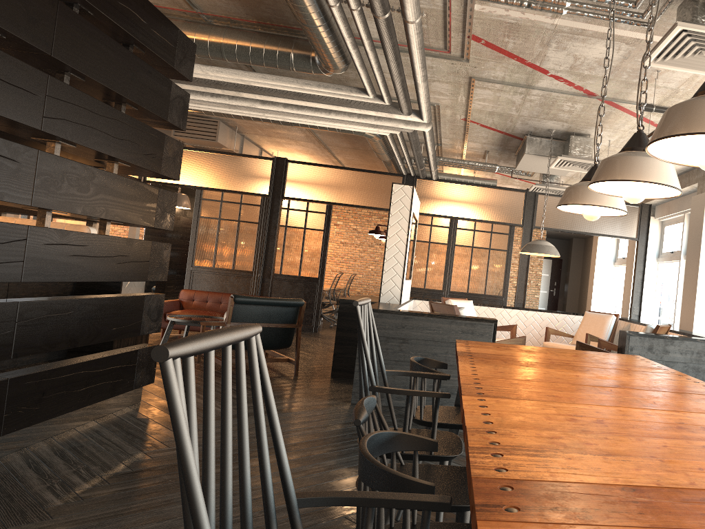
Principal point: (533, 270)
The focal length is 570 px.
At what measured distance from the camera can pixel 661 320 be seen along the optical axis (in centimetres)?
1016

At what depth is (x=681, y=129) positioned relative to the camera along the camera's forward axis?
56.2 inches

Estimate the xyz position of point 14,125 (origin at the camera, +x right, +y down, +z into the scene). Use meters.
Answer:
(-2.57, -0.72, 2.83)

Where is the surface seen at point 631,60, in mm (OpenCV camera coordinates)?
(804, -1737, 4754)

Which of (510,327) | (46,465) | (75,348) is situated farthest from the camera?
(510,327)

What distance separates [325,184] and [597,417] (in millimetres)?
8255

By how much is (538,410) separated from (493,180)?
28.2 ft

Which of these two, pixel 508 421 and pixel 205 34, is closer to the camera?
pixel 508 421

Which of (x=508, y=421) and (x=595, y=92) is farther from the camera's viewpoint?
(x=595, y=92)

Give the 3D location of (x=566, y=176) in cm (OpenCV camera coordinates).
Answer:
(55, -161, 983)

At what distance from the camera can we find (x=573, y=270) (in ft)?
52.5

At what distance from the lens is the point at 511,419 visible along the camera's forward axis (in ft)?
5.00

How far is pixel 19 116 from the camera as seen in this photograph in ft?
9.03

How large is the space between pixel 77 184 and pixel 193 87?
8.71 ft

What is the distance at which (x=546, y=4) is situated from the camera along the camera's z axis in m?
3.51

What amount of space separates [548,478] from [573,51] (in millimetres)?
4224

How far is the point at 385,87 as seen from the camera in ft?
16.2

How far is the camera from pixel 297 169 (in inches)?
350

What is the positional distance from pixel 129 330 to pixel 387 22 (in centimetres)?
272

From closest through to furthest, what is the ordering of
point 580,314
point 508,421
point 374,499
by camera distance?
point 374,499 < point 508,421 < point 580,314

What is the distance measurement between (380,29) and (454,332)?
8.25 feet

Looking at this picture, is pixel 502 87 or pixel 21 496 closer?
pixel 21 496

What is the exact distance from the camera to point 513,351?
311cm
